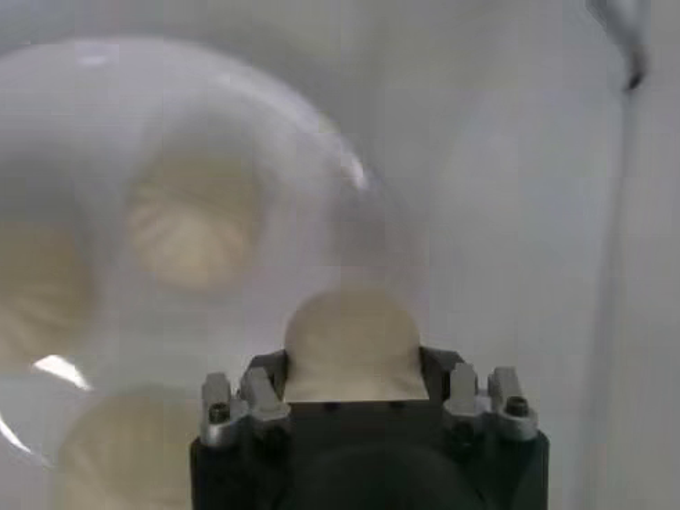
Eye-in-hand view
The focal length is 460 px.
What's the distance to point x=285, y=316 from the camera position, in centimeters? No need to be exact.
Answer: 29 centimeters from the camera.
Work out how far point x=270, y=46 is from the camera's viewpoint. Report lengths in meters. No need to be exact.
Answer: Somewhere near 0.30 meters.
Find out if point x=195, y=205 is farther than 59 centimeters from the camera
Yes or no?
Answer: no
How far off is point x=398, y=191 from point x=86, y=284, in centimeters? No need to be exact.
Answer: Just about 20 centimeters.
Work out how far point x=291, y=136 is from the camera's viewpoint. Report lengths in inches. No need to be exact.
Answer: Roughly 11 inches.
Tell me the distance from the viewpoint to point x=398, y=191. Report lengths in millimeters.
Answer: 322 millimeters.
